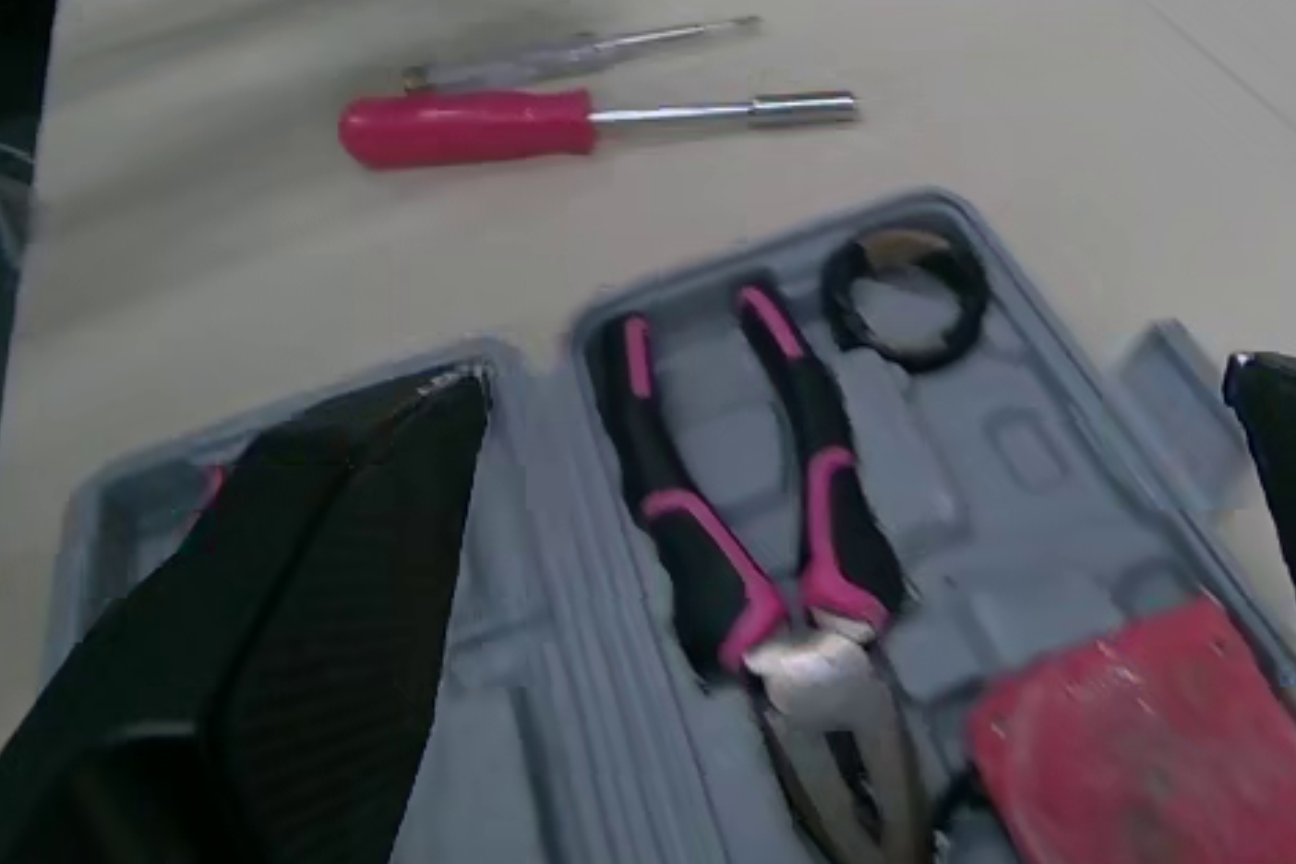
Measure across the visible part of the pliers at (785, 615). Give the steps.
Actual span ~ 5.1 cm
Endpoints: (685, 651), (902, 575)
Apparent span = sqrt((902 - 685)**2 + (651 - 575)**2) = 230 px
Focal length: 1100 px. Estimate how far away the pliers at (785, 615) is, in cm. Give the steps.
Distance = focal length * actual span / apparent span = 1100 * 5.1 / 230 = 24.4 cm
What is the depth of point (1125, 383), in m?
0.271
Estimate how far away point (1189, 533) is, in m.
0.242
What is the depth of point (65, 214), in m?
0.383
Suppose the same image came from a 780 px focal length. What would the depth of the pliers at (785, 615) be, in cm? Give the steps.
Distance = focal length * actual span / apparent span = 780 * 5.1 / 230 = 17.3 cm
